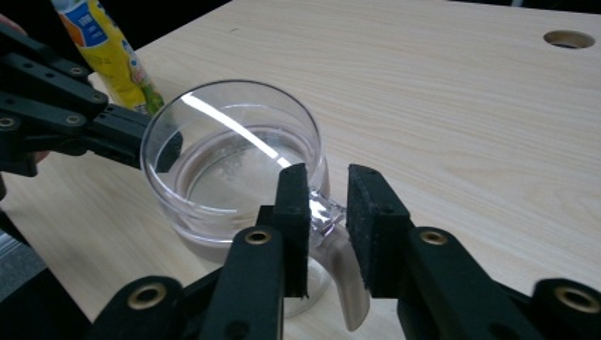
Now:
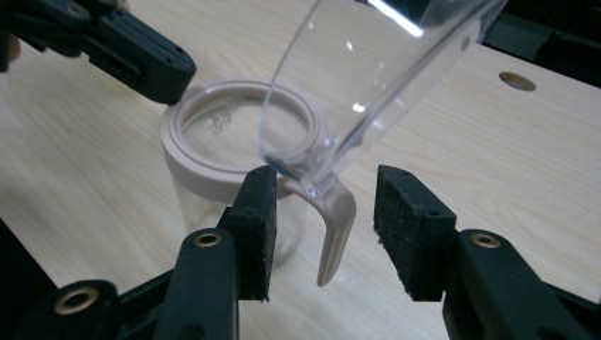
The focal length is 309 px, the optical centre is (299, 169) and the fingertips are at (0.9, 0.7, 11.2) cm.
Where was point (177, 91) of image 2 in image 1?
[169, 161]
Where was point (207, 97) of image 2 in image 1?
[205, 153]
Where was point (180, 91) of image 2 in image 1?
[172, 160]
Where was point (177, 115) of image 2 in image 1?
[178, 178]
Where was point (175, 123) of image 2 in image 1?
[175, 186]
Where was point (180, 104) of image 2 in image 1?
[180, 166]
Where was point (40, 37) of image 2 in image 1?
[52, 148]
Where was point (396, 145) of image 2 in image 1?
[428, 146]
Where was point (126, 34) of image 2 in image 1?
[117, 127]
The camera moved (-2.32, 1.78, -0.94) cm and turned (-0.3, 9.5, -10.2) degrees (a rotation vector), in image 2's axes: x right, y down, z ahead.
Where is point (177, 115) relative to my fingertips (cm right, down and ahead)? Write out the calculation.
In image 1: (178, 178)
Lens distortion: small
Corrected for the turn = (178, 178) rotated by (0.3, -9.5, 10.2) degrees = (115, 149)
Disparity in x = 115 - 177 = -62 px
Pixels from centre = 115 - 299 = -184 px
Depth = (focal length * move right - pixels from centre * move ahead) / disparity = (309 * (-2.32) - (-184) * (-0.94)) / (-62) = (-716.88 - 172.96) / (-62) = -889.84 / (-62) = 14.4 cm
Right of the camera = (x - centre x) * depth / focal length = (177 - 299) * 14.4 / 309 = -5.7 cm
Down from the camera = (y - centre y) * depth / focal length = (115 - 169) * 14.4 / 309 = -2.5 cm
From the fingertips = (right, down, depth) - fingertips = (-5.7, -2.5, 14.4) - (0.9, 0.7, 11.2) = (-6.6, -3.2, 3.2) cm
Would the fingertips close on that exact spot? no
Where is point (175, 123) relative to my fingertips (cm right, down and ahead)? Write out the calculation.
In image 1: (175, 186)
Lens distortion: small
Corrected for the turn = (175, 186) rotated by (0.3, -9.5, 10.2) degrees = (110, 157)
Disparity in x = 110 - 175 = -65 px
Pixels from centre = 110 - 299 = -189 px
Depth = (focal length * move right - pixels from centre * move ahead) / disparity = (309 * (-2.32) - (-189) * (-0.94)) / (-65) = (-716.88 - 177.66) / (-65) = -894.54 / (-65) = 13.8 cm
Right of the camera = (x - centre x) * depth / focal length = (175 - 299) * 13.8 / 309 = -5.5 cm
Down from the camera = (y - centre y) * depth / focal length = (123 - 169) * 13.8 / 309 = -2.1 cm
From the fingertips = (right, down, depth) - fingertips = (-5.5, -2.1, 13.8) - (0.9, 0.7, 11.2) = (-6.4, -2.8, 2.6) cm
Would the fingertips close on that exact spot? no
